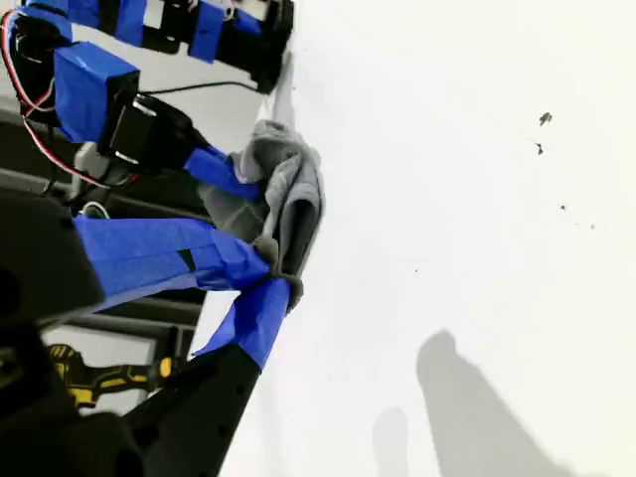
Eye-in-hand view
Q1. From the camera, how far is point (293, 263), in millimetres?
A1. It's about 311 millimetres away.

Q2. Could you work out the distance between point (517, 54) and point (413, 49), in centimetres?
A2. Just about 8.0 centimetres.

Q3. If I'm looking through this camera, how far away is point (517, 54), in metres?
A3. Depth: 0.143 metres.

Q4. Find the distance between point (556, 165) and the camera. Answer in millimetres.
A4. 118 millimetres from the camera.

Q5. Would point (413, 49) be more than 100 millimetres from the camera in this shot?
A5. yes

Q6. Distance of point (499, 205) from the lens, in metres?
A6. About 0.136 metres from the camera.

